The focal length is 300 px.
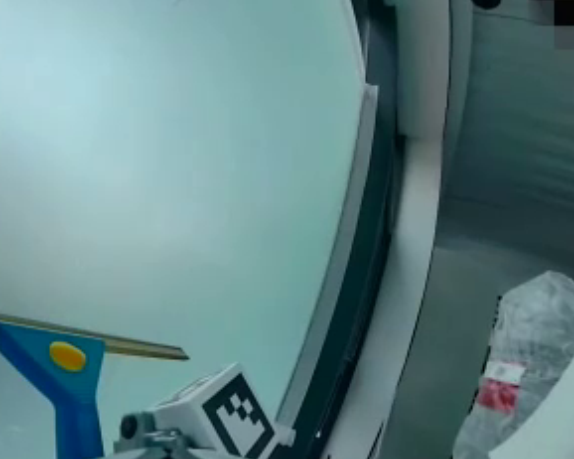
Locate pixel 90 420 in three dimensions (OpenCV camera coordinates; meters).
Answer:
(-0.105, 0.109, 0.122)

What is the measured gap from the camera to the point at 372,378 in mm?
1640

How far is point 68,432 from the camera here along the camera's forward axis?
10.9cm

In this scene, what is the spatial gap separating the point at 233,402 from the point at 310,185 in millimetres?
569

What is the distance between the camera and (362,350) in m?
1.714

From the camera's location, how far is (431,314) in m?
1.732

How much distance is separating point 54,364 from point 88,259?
116mm

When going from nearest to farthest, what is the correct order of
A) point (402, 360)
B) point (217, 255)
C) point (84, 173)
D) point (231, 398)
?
point (231, 398)
point (84, 173)
point (217, 255)
point (402, 360)

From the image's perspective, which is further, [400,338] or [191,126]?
[400,338]

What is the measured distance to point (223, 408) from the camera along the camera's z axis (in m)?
0.156

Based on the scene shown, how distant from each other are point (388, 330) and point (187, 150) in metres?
1.703

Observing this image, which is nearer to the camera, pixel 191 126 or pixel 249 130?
pixel 191 126

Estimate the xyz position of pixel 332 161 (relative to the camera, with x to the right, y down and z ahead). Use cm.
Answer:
(12.1, -17.5, 83.8)

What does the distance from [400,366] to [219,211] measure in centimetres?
164.0

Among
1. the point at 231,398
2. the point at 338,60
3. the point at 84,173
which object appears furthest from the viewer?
the point at 338,60

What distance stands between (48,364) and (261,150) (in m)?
0.417

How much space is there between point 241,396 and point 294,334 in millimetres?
628

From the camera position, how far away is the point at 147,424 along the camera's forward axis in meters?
0.152

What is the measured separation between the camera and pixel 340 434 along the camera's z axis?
153.2 centimetres

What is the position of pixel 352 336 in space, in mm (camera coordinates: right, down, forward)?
(210, 312, 913)

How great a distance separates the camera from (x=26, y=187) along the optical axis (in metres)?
0.166

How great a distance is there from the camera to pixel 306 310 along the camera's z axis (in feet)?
2.730

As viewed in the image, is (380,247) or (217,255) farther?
(380,247)
